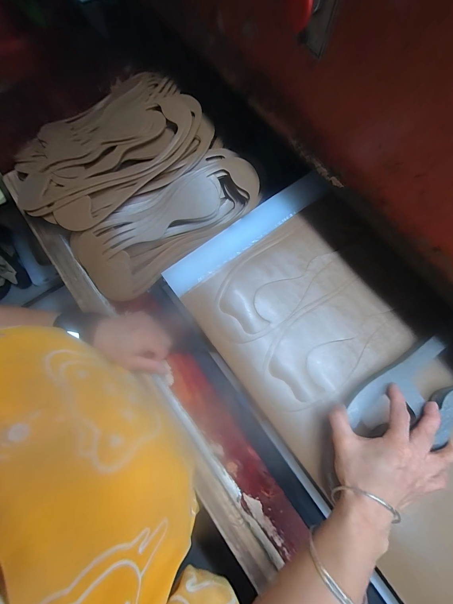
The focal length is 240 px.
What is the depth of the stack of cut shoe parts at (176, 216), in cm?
39.0
